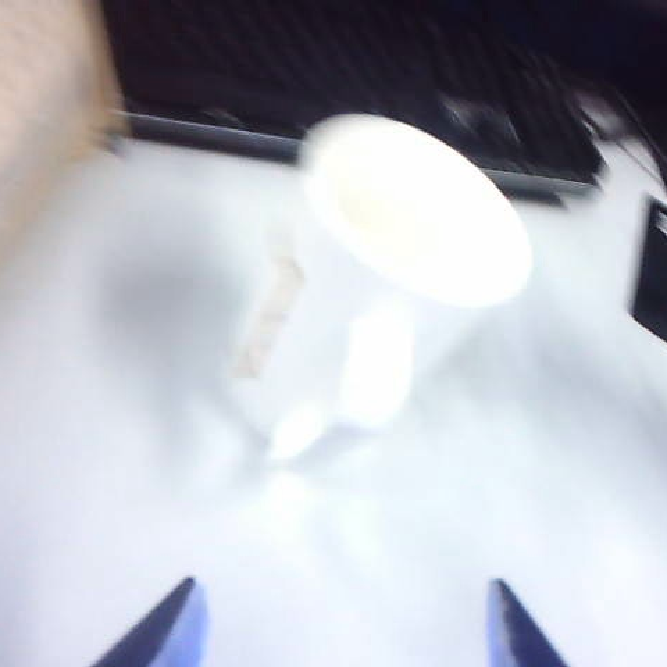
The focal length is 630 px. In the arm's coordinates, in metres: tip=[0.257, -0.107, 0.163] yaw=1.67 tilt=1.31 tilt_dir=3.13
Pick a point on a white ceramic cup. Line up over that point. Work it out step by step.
White ceramic cup: pixel (381, 313)
Where the gripper would land: below the image
Error right in the image ≈ 0.016 m
Error up in the image ≈ 0.100 m
Image right, in the arm's axes = (cos(yaw), sin(yaw)) = (cos(1.67), sin(1.67)) = (-0.099, 0.995)
Image up, in the arm's axes = (-sin(yaw), cos(yaw)) = (-0.995, -0.099)
Move = error right * image right + error up * image up = 0.016 * (-0.099, 0.995) + 0.100 * (-0.995, -0.099) = (-0.101, 0.006) m
Target = tip + move = (0.257, -0.107) + (-0.101, 0.006) = (0.156, -0.101) m
Length of the move = sqrt((-0.101)^2 + 0.006^2) = 0.101 m
Lined up before the move (within 0.02 m)? 0.101 >= 0.02, so no
